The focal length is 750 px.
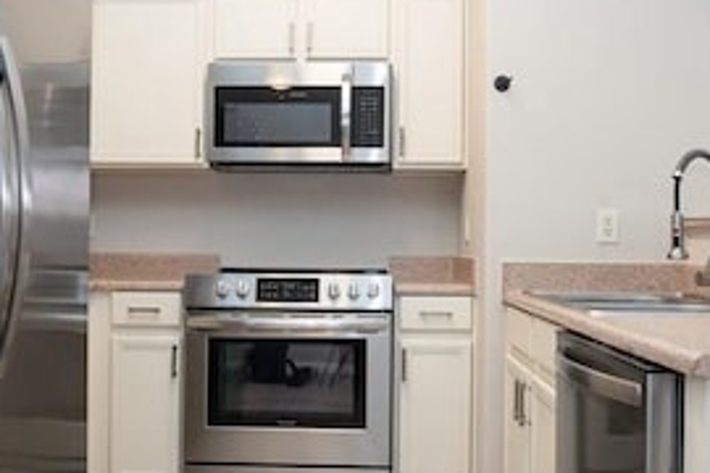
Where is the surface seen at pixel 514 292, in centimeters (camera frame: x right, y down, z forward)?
(56, 20, 265)

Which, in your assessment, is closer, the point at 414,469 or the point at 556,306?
the point at 556,306

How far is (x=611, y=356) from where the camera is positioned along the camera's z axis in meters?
1.38

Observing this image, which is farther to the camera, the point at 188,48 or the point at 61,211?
the point at 188,48

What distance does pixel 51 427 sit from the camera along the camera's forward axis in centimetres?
177

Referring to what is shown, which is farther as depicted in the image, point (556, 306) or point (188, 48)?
point (188, 48)

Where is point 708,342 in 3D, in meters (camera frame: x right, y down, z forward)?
(0.56, 0.17, 1.20)

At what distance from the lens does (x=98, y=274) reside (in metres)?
3.44

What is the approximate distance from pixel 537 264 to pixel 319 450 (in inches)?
42.0

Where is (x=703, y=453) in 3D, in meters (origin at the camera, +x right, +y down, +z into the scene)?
(0.50, 0.31, 1.09)

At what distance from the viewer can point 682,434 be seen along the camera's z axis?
1139 millimetres

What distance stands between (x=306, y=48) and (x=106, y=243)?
1.33m

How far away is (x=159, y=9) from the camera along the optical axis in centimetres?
313

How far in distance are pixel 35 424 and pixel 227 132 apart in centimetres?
160

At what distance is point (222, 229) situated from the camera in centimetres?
348

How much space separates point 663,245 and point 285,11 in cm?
174

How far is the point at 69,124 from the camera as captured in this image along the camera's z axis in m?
1.86

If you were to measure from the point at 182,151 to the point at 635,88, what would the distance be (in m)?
1.79

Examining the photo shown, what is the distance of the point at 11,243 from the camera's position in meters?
1.51

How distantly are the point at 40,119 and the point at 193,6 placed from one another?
1.60m

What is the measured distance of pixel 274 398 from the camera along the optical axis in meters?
2.87
